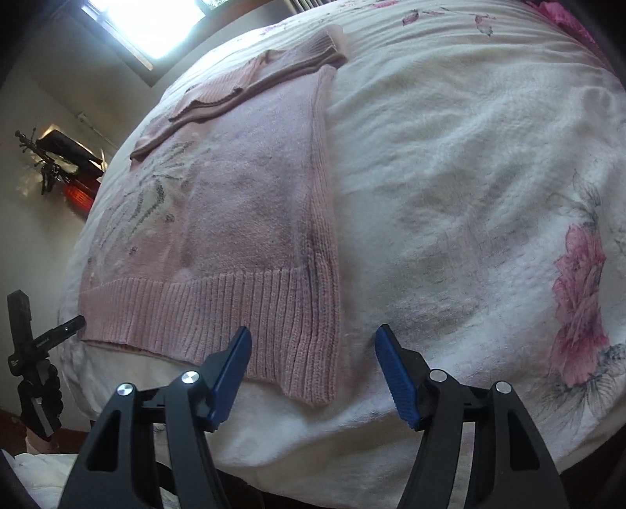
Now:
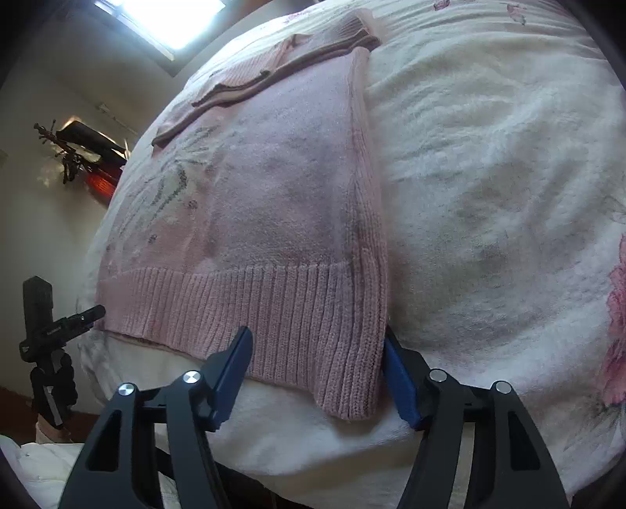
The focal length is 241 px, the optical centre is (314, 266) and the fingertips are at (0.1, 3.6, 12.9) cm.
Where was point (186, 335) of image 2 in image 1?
[167, 340]
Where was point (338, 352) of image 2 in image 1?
[301, 344]
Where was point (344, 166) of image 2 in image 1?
[302, 183]
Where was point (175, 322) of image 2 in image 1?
[156, 328]
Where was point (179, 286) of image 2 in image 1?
[159, 295]
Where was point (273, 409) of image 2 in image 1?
[248, 402]
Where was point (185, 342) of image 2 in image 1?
[166, 346]
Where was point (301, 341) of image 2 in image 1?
[268, 337]
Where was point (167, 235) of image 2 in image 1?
[146, 247]
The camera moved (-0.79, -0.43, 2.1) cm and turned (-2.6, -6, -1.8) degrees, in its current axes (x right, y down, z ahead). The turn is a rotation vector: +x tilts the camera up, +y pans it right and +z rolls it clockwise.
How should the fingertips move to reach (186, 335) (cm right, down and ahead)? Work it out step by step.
Same point in image 1: (167, 340)
Lens distortion: too large to triangulate
Depth ~ 17.4 cm
Right of the camera ~ -10.6 cm
Down from the camera ~ 5.7 cm
Offset = (right, down, depth) - fingertips = (-10.6, 5.7, 17.4) - (0.1, 3.6, 12.9) = (-10.7, 2.1, 4.5) cm
Would closing now pinch that exact spot? no
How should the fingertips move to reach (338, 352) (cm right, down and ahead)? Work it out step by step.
Same point in image 1: (301, 344)
Lens distortion: too large to triangulate
Depth ~ 11.2 cm
Right of the camera ~ 1.2 cm
Down from the camera ~ 4.2 cm
Offset = (right, down, depth) - fingertips = (1.2, 4.2, 11.2) - (0.1, 3.6, 12.9) = (1.1, 0.6, -1.7) cm
Would closing now pinch that exact spot? yes
